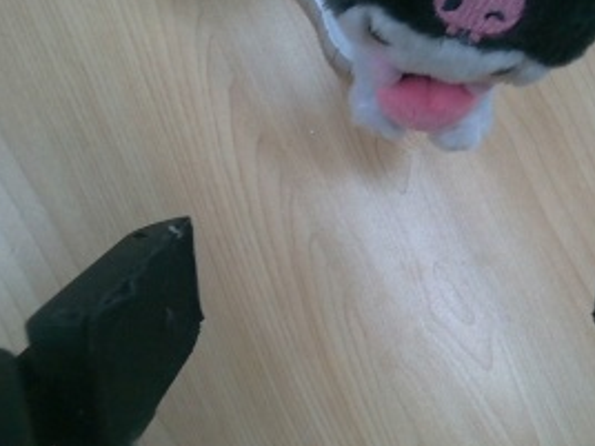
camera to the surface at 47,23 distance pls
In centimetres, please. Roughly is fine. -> Around 23 cm.
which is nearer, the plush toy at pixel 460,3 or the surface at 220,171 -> The plush toy at pixel 460,3 is nearer the lens.
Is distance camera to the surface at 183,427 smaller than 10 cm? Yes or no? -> No.
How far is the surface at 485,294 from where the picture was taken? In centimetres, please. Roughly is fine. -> The camera is 23 cm from the surface at 485,294.
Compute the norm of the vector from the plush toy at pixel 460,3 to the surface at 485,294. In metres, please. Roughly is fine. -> Just about 0.17 m.
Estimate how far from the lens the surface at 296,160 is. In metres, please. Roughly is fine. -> Estimated at 0.23 m.
